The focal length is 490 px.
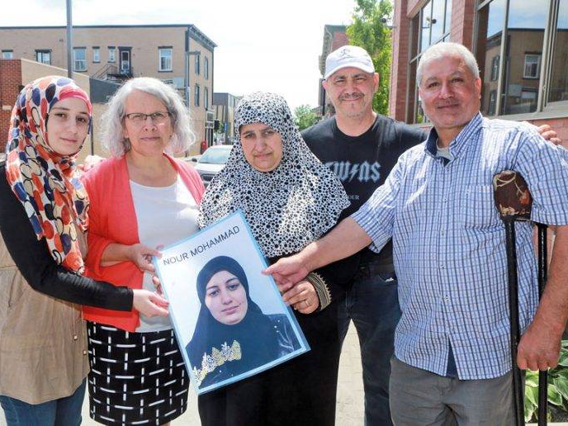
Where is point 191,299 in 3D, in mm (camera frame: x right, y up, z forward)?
(-391, -363, 2068)

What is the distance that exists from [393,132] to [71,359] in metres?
2.18

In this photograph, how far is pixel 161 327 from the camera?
8.45ft

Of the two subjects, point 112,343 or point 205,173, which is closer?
point 112,343

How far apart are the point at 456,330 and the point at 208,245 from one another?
1.08 m

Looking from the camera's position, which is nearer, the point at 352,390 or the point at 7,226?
the point at 7,226

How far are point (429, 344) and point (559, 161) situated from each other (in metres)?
0.88

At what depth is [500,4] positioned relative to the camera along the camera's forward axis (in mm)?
5918

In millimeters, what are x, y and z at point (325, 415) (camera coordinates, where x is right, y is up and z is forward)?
(200, -974, 2382)

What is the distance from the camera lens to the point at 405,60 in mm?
11181

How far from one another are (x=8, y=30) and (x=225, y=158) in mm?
39422

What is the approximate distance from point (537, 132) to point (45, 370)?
2304 millimetres

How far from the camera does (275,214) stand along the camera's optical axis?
2217 millimetres

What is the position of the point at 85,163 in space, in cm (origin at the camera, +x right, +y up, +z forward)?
(-113, 28, 278)

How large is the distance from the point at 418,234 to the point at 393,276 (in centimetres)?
87

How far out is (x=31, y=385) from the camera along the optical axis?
6.92ft

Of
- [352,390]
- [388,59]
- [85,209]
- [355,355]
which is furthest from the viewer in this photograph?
[388,59]

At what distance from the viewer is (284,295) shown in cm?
215

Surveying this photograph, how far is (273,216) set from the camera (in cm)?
221

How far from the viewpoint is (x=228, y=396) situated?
222cm

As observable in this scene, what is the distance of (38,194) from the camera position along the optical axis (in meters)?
1.99

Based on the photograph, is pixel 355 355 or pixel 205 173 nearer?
pixel 355 355

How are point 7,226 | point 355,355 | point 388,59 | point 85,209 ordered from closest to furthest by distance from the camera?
point 7,226
point 85,209
point 355,355
point 388,59
